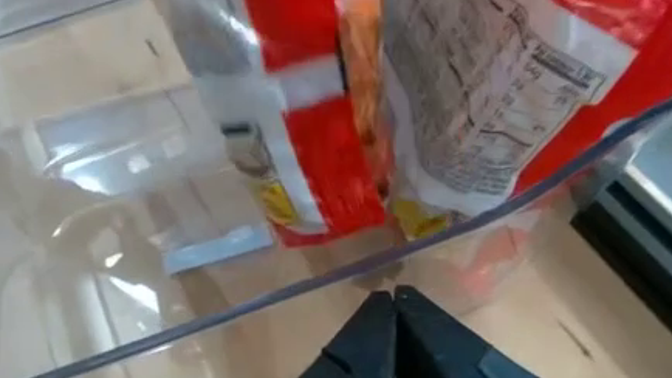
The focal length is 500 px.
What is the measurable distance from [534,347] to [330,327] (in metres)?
0.07

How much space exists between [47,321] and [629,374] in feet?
0.66

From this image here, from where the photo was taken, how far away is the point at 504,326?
0.17 metres

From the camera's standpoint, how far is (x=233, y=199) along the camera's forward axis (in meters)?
0.20

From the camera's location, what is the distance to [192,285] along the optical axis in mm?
183

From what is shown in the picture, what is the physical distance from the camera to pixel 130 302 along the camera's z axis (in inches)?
7.06

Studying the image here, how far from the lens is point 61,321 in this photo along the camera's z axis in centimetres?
17.5

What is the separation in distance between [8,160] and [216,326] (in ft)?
0.41

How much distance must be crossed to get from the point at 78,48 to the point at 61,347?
6.21 inches

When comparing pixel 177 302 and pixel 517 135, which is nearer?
pixel 517 135

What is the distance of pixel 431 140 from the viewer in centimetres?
14.0

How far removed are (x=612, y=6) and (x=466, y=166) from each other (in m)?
0.05

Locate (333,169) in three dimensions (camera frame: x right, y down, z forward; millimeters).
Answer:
(-1, -5, 136)

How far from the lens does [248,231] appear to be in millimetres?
196

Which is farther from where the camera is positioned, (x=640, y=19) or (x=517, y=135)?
(x=517, y=135)

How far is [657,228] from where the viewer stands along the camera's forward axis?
0.18 m

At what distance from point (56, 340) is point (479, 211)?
148 mm

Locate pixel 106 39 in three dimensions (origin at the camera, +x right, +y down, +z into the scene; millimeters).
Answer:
(-118, -76, 263)

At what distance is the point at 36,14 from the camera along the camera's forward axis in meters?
0.27

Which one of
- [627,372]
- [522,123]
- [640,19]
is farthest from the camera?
[627,372]

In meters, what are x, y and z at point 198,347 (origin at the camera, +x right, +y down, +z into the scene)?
(-0.047, 0.054, 0.170)

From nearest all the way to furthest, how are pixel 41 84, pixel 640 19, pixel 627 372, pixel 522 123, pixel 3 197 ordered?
1. pixel 640 19
2. pixel 522 123
3. pixel 627 372
4. pixel 3 197
5. pixel 41 84

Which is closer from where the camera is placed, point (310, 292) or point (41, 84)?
point (310, 292)
